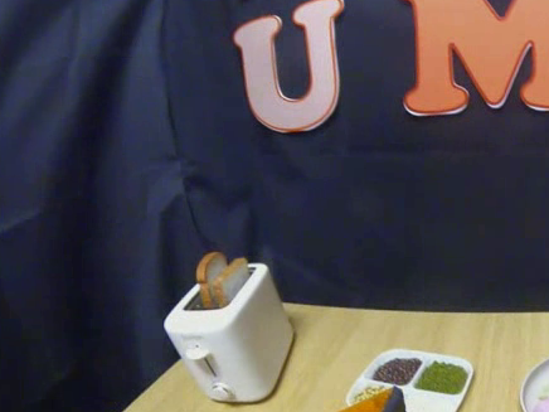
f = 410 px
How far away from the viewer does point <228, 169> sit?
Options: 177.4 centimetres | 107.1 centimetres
107.1 centimetres
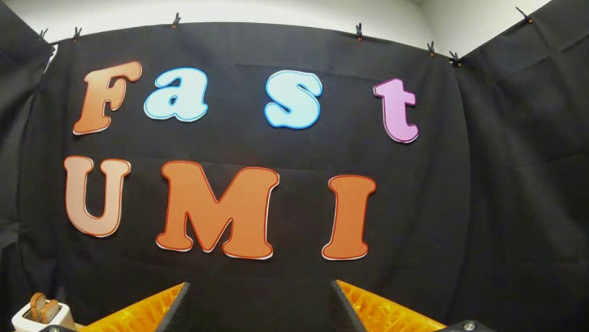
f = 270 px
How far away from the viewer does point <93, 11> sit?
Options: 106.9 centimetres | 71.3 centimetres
106.9 centimetres
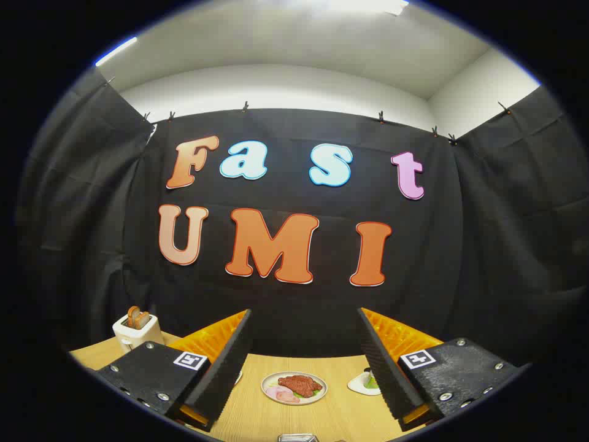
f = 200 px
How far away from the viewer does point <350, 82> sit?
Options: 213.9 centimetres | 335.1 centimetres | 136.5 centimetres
136.5 centimetres
